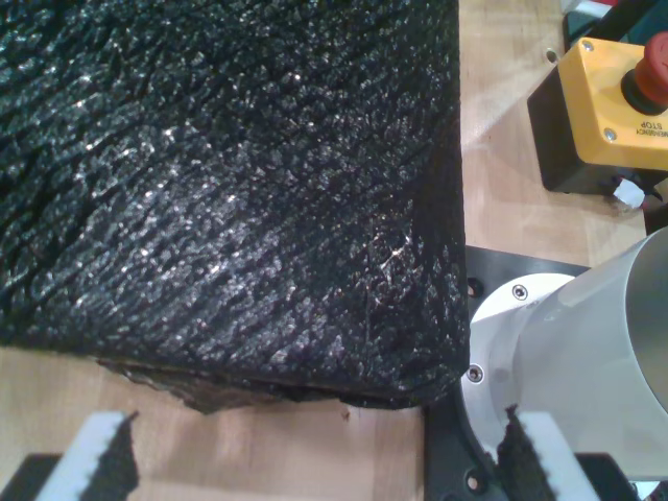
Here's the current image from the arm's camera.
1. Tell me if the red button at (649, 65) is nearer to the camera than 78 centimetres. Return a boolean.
true
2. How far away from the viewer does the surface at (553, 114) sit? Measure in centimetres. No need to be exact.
38 centimetres
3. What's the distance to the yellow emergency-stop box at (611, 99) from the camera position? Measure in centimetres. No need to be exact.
35 centimetres
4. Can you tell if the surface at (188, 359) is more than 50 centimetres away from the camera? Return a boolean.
false
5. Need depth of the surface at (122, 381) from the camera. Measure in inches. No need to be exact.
11 inches
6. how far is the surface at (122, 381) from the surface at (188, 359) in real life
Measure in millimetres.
96 millimetres
